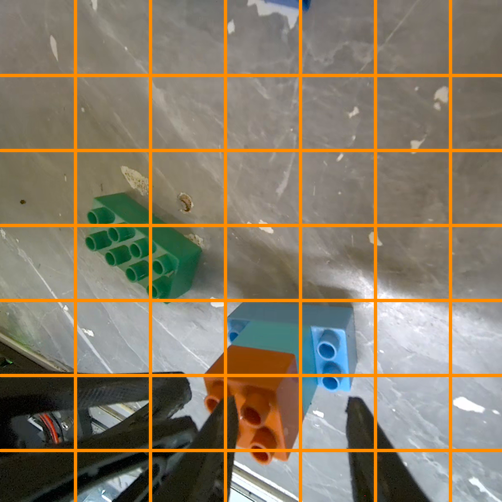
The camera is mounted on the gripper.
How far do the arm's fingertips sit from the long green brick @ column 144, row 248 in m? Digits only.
0.114
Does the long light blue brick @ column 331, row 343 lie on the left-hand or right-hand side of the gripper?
right
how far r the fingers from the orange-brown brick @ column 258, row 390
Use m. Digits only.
0.013
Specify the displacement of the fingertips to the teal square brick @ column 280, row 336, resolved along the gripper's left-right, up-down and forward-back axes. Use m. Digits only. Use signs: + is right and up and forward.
(-0.003, +0.000, +0.035)
